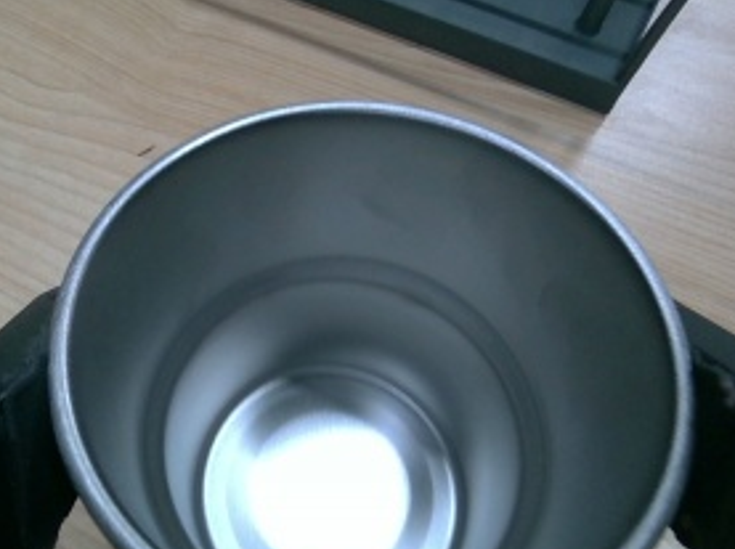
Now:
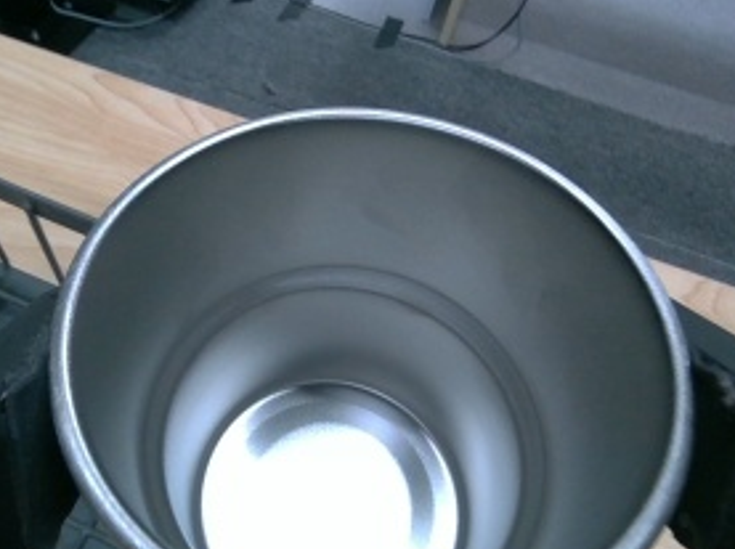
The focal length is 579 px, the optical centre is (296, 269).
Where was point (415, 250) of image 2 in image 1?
moved
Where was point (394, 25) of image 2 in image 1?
out of view
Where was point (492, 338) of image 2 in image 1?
moved
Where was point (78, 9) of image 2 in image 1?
out of view
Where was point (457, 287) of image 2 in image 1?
moved
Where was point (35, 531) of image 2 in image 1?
on the gripper
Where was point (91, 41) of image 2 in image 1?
out of view
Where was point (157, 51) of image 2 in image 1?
out of view
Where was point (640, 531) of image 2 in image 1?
on the gripper
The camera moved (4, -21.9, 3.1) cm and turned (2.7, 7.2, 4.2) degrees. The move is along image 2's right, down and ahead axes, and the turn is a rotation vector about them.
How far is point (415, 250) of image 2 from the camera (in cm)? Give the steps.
In image 1: it moved, so can't triangulate
Estimated depth ~ 9.5 cm
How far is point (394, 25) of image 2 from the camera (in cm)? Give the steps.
In image 1: out of view, so can't triangulate
Estimated depth ~ 146.7 cm
